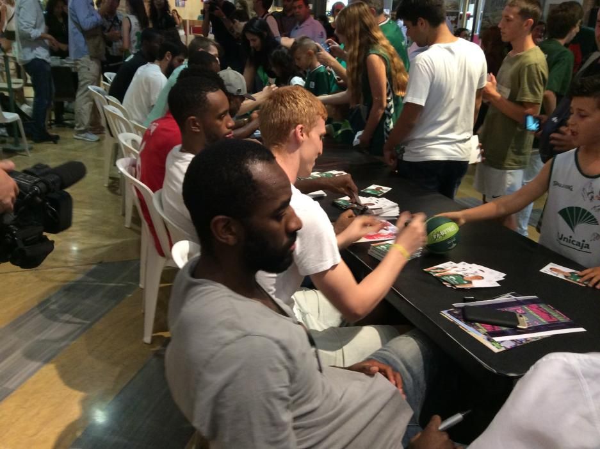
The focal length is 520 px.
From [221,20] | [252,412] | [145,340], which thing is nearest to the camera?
[252,412]

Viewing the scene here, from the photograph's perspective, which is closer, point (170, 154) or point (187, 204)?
point (187, 204)

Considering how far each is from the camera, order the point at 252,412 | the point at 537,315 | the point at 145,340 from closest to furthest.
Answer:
the point at 252,412 → the point at 537,315 → the point at 145,340

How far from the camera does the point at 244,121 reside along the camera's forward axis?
3.86 m

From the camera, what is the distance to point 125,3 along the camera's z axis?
7.73 meters

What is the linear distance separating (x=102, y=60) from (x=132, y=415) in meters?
5.61

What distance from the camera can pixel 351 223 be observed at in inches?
71.6

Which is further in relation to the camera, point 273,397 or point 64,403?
point 64,403

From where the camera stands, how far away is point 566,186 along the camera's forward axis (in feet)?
6.36

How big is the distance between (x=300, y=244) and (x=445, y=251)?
627 mm

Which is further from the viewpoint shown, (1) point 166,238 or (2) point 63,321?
(2) point 63,321

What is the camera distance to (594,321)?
146cm

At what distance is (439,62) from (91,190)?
10.9 ft

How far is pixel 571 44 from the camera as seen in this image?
183 inches

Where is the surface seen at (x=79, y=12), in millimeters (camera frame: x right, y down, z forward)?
(-2601, -2499, 6129)

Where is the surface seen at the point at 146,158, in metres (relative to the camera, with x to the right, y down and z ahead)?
(-0.75, -0.32, 2.53)

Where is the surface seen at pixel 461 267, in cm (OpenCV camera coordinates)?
(54, 14, 175)

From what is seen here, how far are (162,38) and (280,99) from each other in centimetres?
316

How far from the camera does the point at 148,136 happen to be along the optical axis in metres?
2.57

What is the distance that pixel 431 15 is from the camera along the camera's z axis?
2.68m

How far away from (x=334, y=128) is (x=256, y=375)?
10.4ft

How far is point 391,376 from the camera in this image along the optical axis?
1.41 metres

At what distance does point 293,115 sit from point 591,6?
14.8 ft
